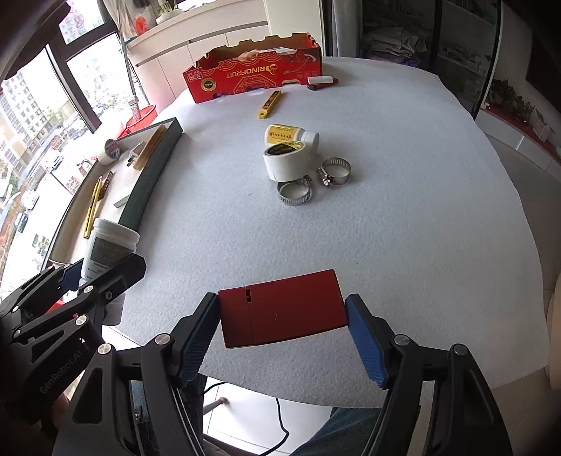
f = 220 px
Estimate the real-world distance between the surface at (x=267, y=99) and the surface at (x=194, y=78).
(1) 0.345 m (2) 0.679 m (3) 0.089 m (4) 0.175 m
4
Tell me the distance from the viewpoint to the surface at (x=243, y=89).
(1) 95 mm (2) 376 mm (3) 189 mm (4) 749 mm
2
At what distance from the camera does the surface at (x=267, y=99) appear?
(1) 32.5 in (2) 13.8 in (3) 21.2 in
2
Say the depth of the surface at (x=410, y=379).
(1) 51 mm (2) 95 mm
1
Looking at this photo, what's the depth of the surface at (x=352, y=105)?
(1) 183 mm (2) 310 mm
2
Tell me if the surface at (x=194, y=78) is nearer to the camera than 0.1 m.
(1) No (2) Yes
1
